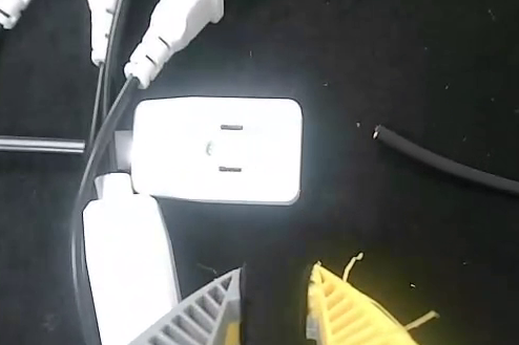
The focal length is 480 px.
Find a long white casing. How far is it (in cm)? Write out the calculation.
Position in the image: (128, 271)
Opposite edges: (88, 271), (172, 256)
Apparent size = sqrt((172 - 88)^2 + (271 - 256)^2) = 85 px
Physical size ≈ 2.2 cm
Distance from the camera = focal length * physical size / apparent size = 480 * 2.2 / 85 = 12.4 cm
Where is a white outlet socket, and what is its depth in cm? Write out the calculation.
Position in the image: (216, 150)
Opposite edges: (133, 145), (301, 152)
Apparent size = sqrt((301 - 133)^2 + (152 - 145)^2) = 168 px
Physical size ≈ 4.9 cm
Distance from the camera = focal length * physical size / apparent size = 480 * 4.9 / 168 = 14.0 cm
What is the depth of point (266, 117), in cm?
13.9
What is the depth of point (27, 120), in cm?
15.4
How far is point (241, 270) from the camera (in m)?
0.151
